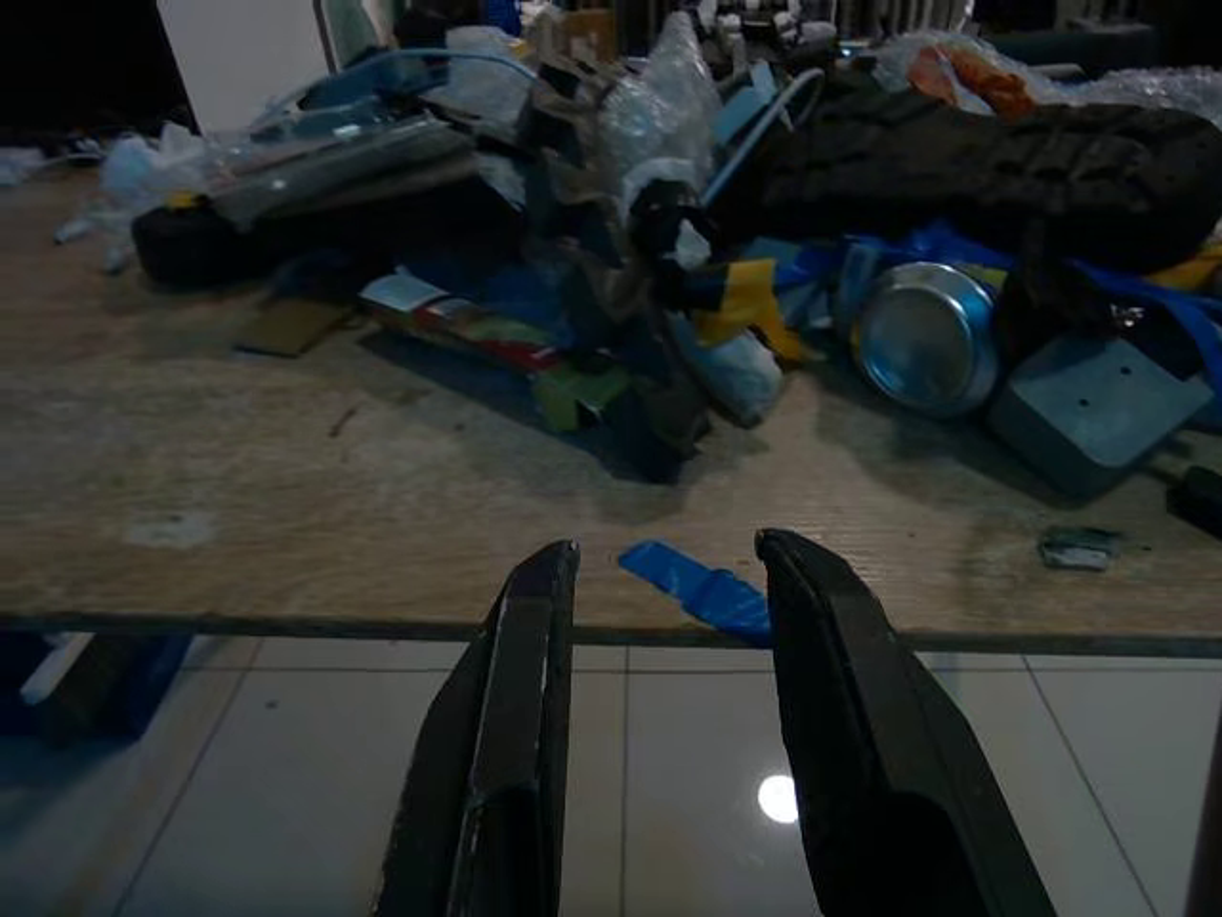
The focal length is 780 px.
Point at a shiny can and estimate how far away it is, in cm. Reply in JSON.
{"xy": [930, 333], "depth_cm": 29.9}
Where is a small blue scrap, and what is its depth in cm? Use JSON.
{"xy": [695, 587], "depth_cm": 24.5}
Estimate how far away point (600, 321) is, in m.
0.307
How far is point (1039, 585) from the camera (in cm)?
23.7
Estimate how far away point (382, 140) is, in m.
0.450
